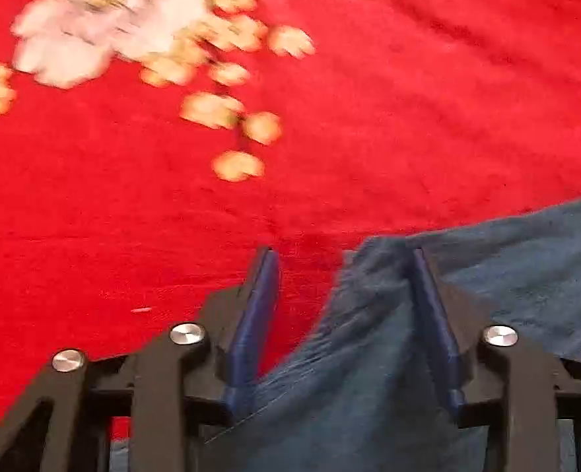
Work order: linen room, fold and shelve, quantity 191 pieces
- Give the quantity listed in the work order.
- 191 pieces
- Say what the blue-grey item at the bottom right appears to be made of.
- It appears to be made of soft woven cloth.
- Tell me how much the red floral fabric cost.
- I can't tell what the red floral fabric cost from the photo.
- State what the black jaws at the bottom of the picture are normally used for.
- Gripping and picking up objects.
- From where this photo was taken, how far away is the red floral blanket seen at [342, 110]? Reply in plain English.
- The camera's distance to the red floral blanket seen at [342, 110] comes out to 16.7 cm.
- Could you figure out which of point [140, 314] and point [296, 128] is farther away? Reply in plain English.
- As for point [140, 314] and point [296, 128], the farther away is point [296, 128].
